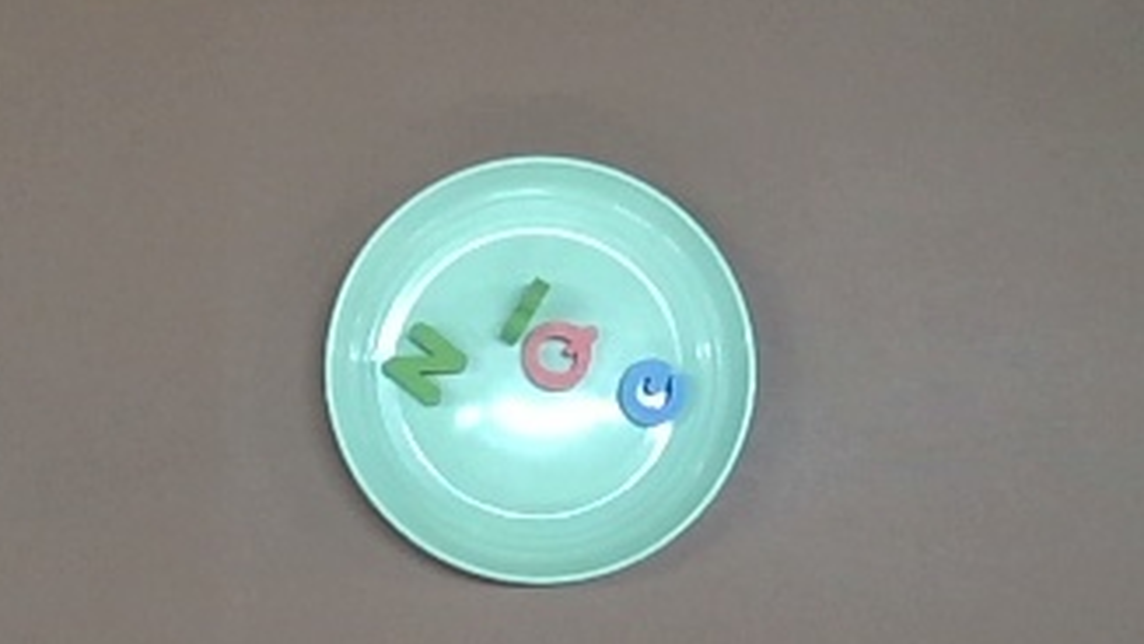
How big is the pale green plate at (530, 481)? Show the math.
Real size ≈ 19.8 cm
Edge pixels: (327, 371), (753, 371)
Size in the image = 753 - 327 = 426 px
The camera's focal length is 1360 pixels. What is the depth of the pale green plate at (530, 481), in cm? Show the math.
Distance = focal length * real size / size in the image = 1360 * 19.8 / 426 = 63.2 cm
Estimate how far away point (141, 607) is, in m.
0.65
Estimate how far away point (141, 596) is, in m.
0.65
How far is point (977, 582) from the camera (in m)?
0.64
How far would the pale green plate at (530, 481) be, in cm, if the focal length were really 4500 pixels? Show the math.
Distance = focal length * real size / size in the image = 4500 * 19.8 / 426 = 209.2 cm
